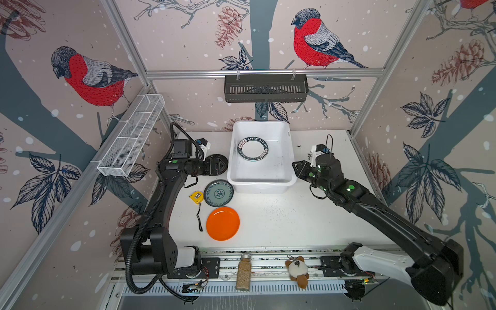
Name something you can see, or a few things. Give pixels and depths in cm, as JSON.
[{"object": "glass spice jar", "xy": [245, 263], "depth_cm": 71.9}, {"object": "brown plush toy", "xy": [297, 269], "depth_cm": 71.7}, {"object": "orange plastic plate", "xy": [222, 224], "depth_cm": 84.8}]
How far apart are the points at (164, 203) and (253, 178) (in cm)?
58.9
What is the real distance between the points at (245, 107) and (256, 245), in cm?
74.9
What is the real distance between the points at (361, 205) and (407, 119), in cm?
55.1
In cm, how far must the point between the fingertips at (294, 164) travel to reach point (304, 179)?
10.4
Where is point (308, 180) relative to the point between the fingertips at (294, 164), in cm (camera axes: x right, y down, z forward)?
3.1, 5.0, -9.3
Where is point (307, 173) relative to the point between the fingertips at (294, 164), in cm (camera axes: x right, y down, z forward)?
2.2, 2.3, -10.6
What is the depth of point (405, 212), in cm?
83.8
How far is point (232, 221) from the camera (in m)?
0.862
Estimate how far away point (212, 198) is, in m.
0.947
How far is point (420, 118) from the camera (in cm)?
73.6
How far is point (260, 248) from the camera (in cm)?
81.4
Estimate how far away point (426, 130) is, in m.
0.710
